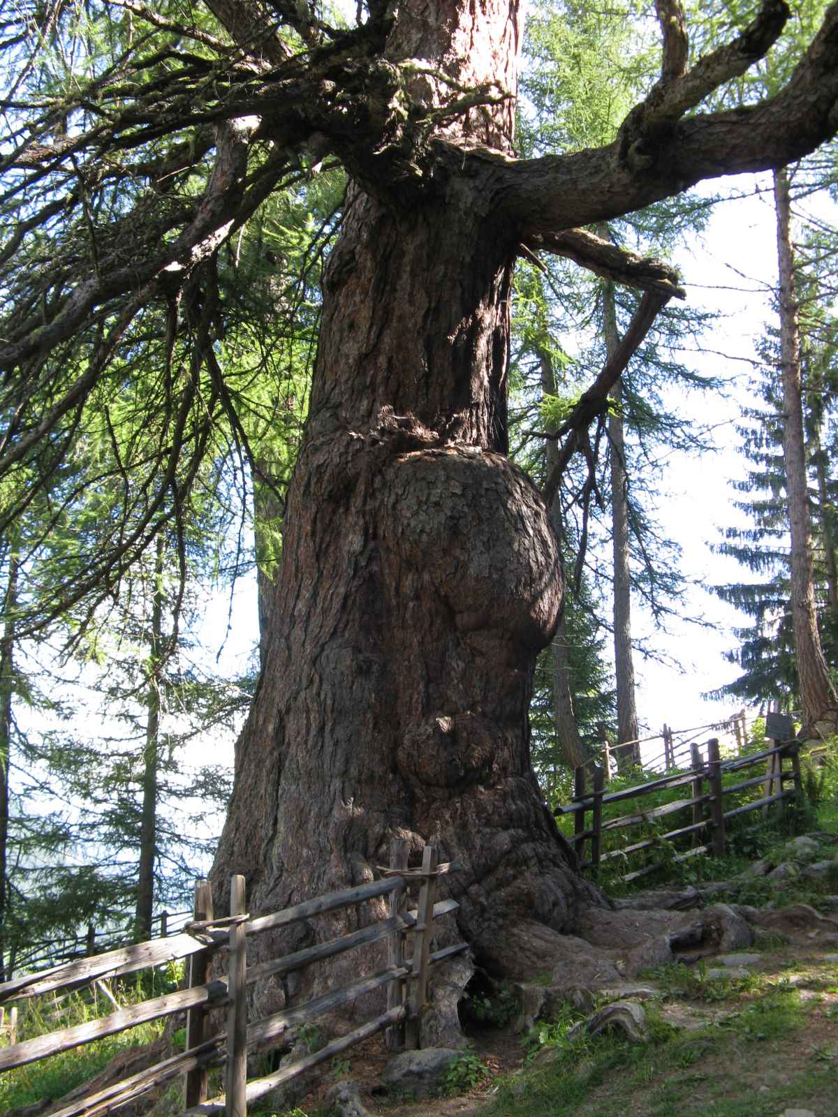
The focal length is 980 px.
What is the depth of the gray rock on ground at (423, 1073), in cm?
491.8
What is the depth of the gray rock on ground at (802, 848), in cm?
853.1
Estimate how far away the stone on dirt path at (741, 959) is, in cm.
575.0
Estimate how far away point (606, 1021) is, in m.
4.797
